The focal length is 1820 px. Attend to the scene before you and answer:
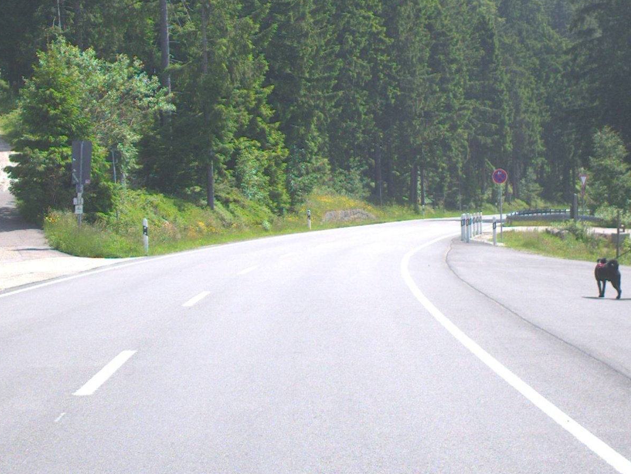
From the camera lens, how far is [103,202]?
58716mm

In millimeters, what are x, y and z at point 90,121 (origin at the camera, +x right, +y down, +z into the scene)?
(-7323, -3722, 59043)

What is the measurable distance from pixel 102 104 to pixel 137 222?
414 centimetres

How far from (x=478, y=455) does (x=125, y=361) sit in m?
6.38

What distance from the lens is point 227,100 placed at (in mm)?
78919

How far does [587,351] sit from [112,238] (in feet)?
118

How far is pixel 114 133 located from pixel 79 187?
3.61 m

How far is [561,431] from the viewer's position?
11808 mm

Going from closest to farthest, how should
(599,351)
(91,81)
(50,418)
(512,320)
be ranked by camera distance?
1. (50,418)
2. (599,351)
3. (512,320)
4. (91,81)

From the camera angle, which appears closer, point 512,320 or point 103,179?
point 512,320

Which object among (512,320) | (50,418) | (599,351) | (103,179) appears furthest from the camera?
(103,179)

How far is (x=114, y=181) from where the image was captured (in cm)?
5894

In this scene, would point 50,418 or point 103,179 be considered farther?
point 103,179

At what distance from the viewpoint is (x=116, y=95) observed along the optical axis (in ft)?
197

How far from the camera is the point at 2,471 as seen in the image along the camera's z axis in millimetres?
10052

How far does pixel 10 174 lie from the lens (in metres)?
70.2

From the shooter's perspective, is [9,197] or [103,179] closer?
[103,179]

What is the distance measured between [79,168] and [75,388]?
43696mm

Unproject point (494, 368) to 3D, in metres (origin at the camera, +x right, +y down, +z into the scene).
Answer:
(1.58, 1.15, 16.14)

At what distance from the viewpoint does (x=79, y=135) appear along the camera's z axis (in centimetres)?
5838

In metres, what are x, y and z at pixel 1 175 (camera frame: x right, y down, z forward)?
(-12.17, -2.36, 70.20)

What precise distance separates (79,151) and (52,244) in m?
5.85

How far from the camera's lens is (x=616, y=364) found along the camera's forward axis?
16.6m
